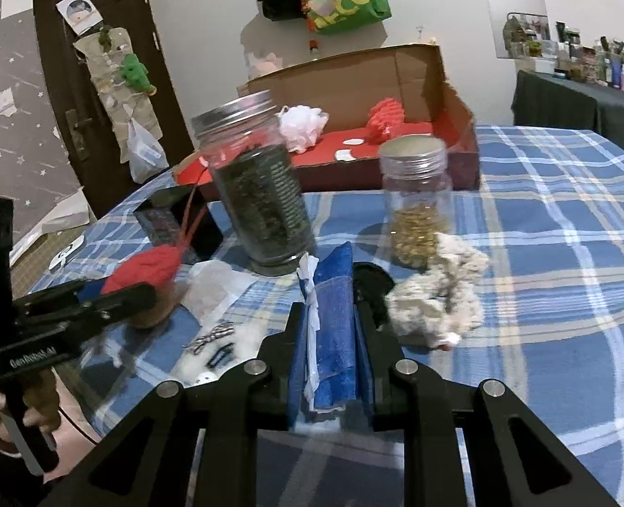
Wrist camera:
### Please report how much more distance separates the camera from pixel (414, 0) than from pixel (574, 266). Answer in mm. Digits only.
665

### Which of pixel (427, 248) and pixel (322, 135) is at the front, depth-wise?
pixel (427, 248)

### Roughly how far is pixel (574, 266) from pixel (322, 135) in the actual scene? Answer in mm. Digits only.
457

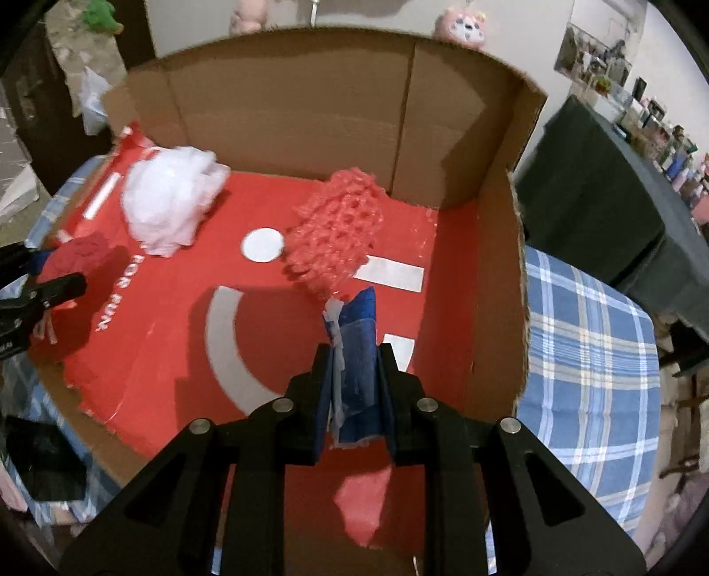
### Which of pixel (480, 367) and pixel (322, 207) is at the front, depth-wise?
pixel (480, 367)

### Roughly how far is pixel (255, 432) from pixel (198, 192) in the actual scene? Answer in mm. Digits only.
172

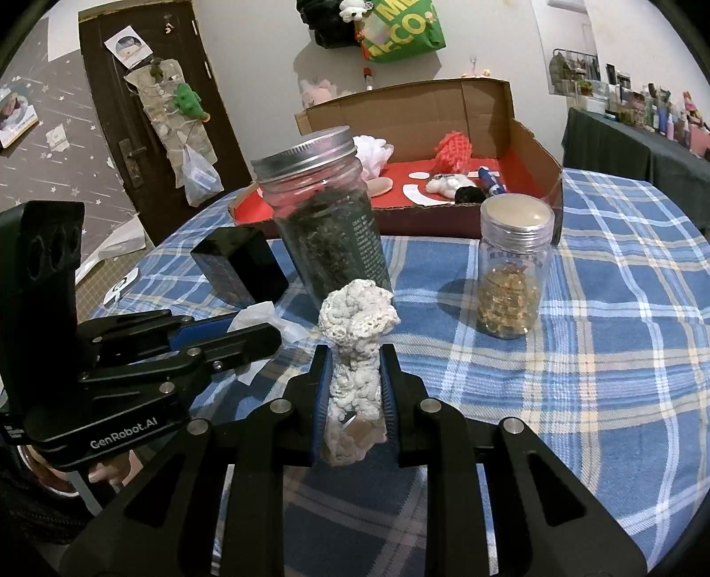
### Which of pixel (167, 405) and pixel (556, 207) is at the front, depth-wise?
pixel (167, 405)

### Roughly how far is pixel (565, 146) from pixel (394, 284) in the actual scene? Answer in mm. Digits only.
1291

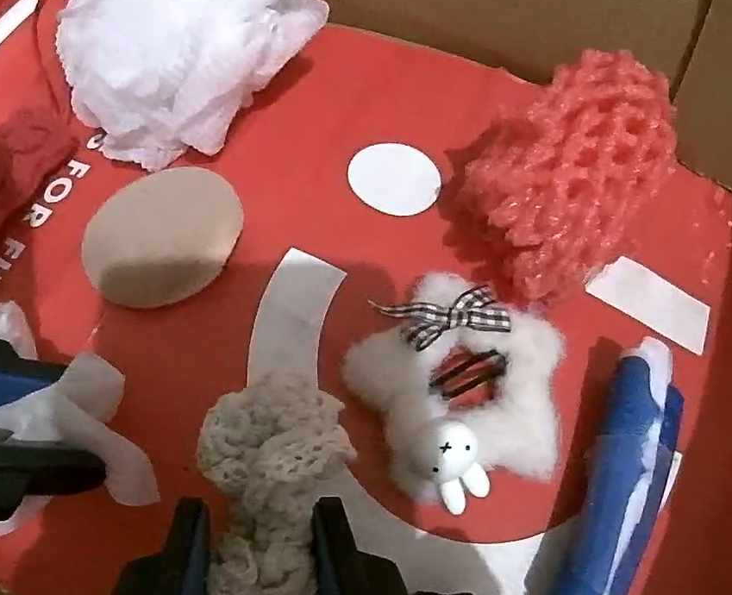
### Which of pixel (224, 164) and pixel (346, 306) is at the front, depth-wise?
pixel (346, 306)

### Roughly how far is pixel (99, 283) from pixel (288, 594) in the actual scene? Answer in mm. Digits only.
113

